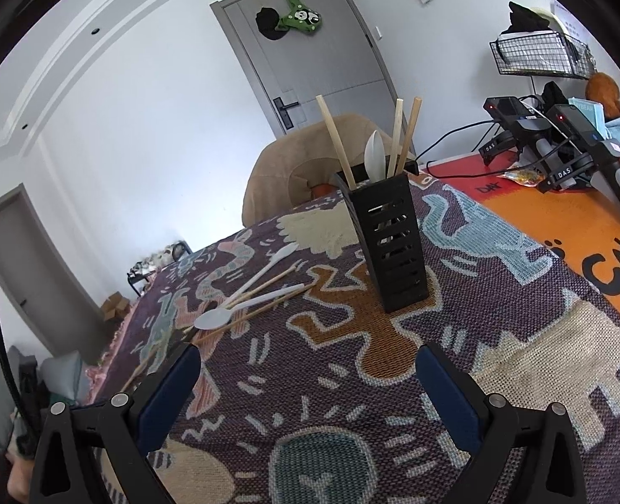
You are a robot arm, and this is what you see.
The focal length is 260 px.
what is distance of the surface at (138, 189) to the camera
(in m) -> 1.678 m.
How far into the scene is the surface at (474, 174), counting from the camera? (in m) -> 0.411 m.
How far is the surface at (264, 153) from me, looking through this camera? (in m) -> 0.799 m.
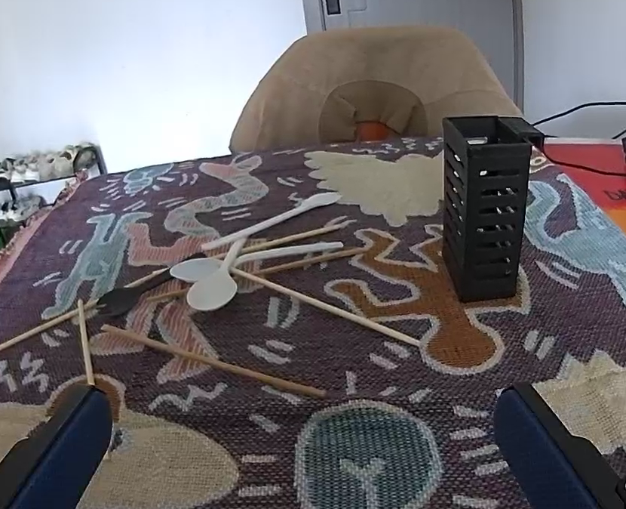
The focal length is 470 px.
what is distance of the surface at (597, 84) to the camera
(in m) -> 1.113 m.
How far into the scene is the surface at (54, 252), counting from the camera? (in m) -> 0.485 m.
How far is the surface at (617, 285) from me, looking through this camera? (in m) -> 0.320 m.
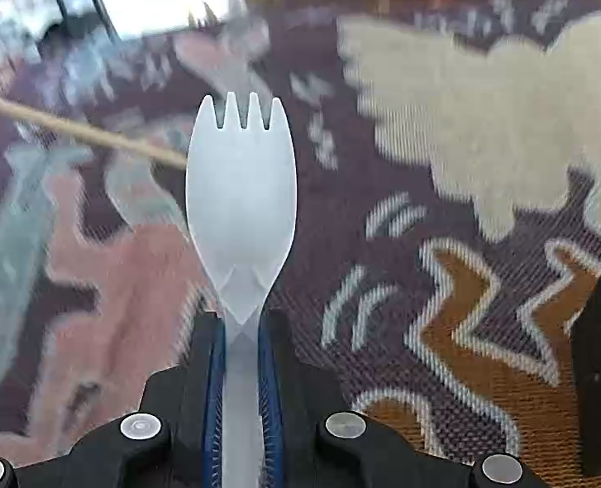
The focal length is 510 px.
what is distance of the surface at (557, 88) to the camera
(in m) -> 0.344 m.
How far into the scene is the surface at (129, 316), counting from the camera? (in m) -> 0.290 m.
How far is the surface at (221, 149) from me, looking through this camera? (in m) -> 0.126 m.
